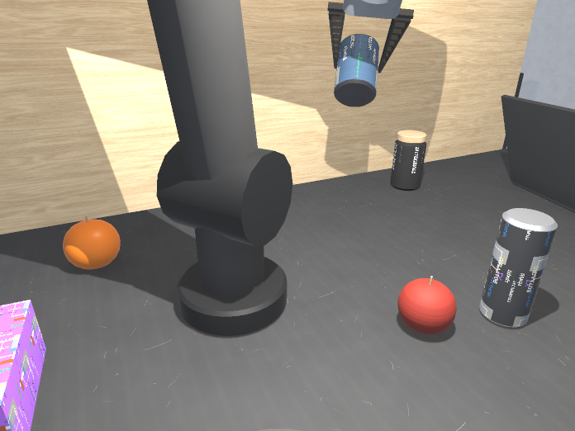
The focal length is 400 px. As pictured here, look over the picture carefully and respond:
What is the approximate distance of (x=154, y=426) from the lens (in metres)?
0.357

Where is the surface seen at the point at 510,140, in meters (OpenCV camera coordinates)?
(0.468, -0.157, 0.842)

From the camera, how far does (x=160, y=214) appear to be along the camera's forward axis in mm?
750

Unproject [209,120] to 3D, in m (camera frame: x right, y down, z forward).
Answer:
(-0.072, -0.087, 0.366)

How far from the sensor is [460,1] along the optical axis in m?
0.995

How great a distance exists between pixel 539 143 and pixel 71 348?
2.749 ft

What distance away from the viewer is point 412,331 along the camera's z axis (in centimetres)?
46.8

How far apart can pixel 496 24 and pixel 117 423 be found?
123.0 cm

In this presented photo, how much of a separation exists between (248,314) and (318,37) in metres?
0.664

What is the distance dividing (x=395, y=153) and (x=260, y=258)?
19.31 inches

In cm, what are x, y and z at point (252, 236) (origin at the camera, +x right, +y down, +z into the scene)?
(-3.6, 2.2, 41.1)

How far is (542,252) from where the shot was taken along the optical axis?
16.81 inches

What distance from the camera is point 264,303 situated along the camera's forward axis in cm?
45.8

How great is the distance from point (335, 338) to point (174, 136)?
552mm

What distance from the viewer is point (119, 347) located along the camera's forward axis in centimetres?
44.3

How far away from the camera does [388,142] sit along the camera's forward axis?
3.516ft

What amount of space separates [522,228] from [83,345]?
19.30 inches

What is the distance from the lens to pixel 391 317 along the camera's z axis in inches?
19.30
